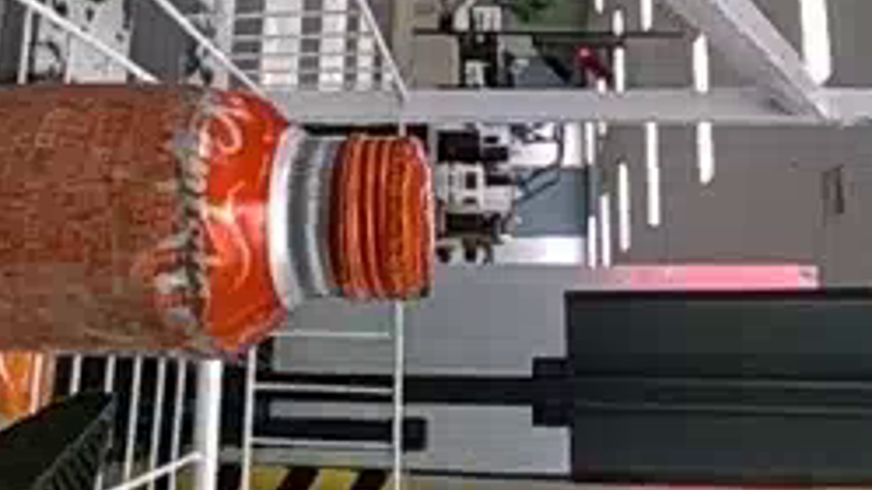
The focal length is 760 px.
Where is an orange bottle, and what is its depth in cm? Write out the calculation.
Position in the image: (47, 225)
Edge pixels: (117, 349), (124, 90)
Size in the image = √((124 - 117)² + (349 - 90)²) = 259 px
Physical size ≈ 5.5 cm
Distance from the camera = focal length · physical size / size in the image = 760 · 5.5 / 259 = 16.1 cm
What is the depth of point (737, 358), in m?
1.26
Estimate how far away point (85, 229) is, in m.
0.15
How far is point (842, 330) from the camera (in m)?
1.24
